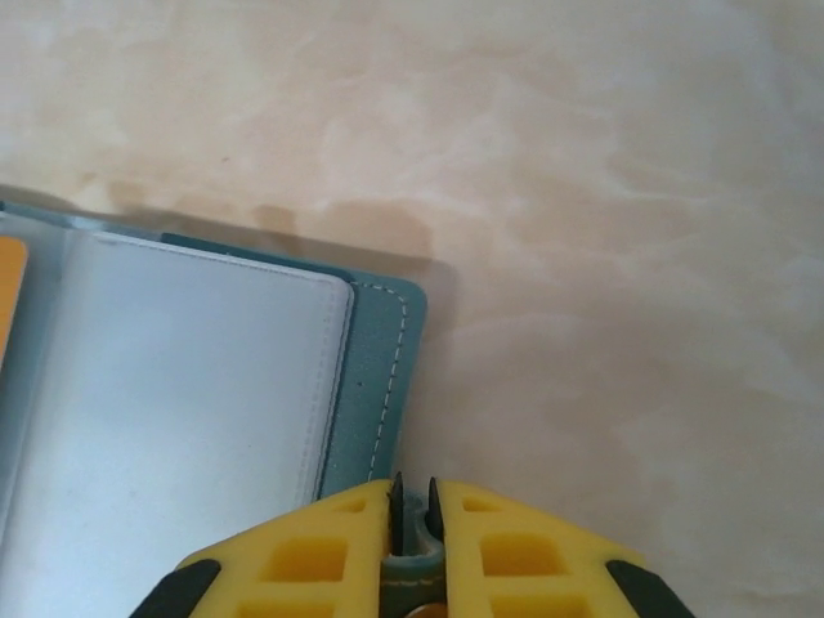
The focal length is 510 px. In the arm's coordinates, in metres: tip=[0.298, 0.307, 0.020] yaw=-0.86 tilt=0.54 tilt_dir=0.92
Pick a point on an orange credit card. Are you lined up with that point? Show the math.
Orange credit card: at (13, 250)
Going straight down, the gripper lands at: (415, 505)
Offset right in the picture ≈ -0.080 m
Offset up in the picture ≈ 0.048 m
Picture right, in the arm's axes = (cos(yaw), sin(yaw)) = (cos(-0.86), sin(-0.86)) = (0.652, -0.758)
Picture up, in the arm's axes = (-sin(yaw), cos(yaw)) = (0.758, 0.652)
Move = offset right × picture right + offset up × picture up = -0.080 × (0.652, -0.758) + 0.048 × (0.758, 0.652) = (-0.016, 0.092) m
New position = tip + move = (0.298, 0.307) + (-0.016, 0.092) = (0.282, 0.399) m
Distance to move = √((-0.016)² + 0.092²) = 0.093 m
Lined up (within 0.02 m)? 0.093 ≥ 0.02, so no
